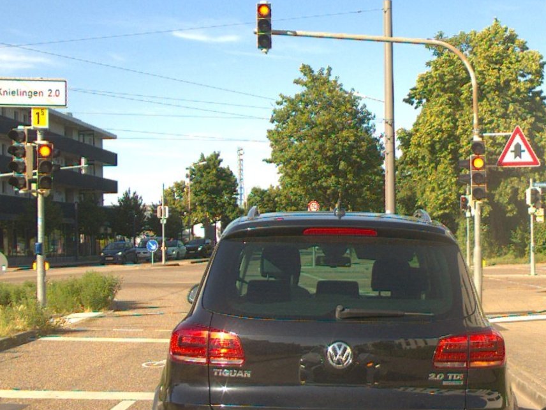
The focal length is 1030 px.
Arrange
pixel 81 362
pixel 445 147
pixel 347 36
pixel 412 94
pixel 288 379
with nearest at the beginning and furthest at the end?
1. pixel 288 379
2. pixel 81 362
3. pixel 347 36
4. pixel 445 147
5. pixel 412 94

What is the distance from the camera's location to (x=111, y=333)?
55.2ft

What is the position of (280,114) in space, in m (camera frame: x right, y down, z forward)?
(0.51, -5.70, 68.83)

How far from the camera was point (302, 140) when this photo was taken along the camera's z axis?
6754cm

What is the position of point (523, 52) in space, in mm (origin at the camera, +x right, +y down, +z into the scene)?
(12537, -7291, 50950)

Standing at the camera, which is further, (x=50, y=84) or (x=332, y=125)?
(x=332, y=125)

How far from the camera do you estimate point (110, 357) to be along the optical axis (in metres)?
13.4

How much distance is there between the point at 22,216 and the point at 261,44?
59.9 m

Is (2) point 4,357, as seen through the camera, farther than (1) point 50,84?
No

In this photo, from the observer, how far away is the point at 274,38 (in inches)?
769

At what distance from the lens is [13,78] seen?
1967 centimetres

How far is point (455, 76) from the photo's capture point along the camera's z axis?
165 ft

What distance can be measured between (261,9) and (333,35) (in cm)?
145

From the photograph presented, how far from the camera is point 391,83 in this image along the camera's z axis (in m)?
51.6

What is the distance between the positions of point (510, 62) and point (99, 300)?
33.1m

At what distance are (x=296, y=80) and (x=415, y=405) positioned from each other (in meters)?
66.3

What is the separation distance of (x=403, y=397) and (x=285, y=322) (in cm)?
62

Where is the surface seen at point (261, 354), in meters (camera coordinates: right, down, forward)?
(-0.05, 0.64, 4.65)

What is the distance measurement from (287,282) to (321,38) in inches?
604

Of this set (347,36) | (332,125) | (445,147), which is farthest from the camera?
(332,125)

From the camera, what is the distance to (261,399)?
4.68 metres

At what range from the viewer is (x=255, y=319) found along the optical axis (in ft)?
16.0

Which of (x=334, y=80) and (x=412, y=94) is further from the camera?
(x=334, y=80)
